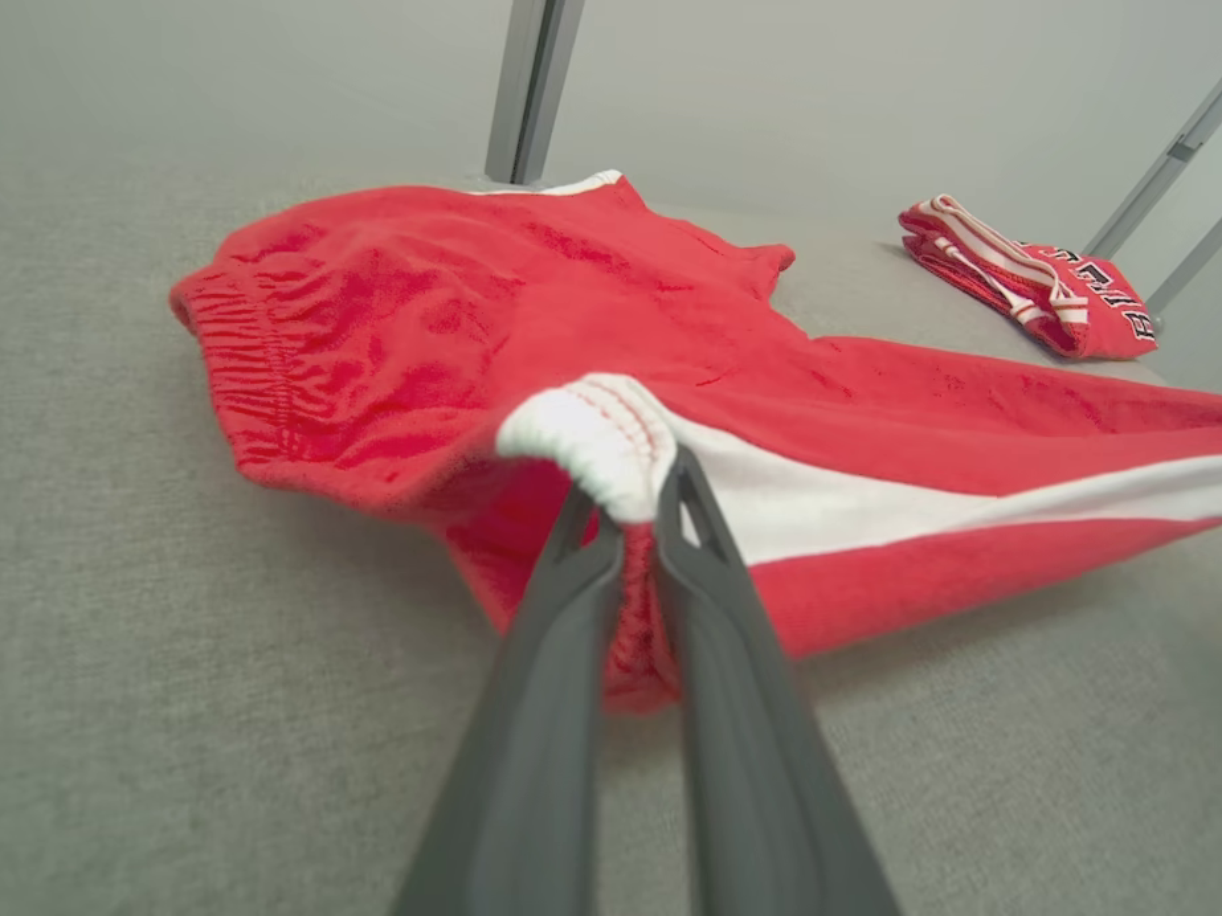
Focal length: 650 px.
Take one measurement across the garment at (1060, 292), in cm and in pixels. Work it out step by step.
Physical size ≈ 22.9 cm
Endpoints: (921, 202), (1150, 350)
Size in pixels = sqrt((1150 - 921)^2 + (350 - 202)^2) = 273 px
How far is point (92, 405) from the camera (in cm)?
18.6
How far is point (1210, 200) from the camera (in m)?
1.021
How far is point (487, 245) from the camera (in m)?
0.277
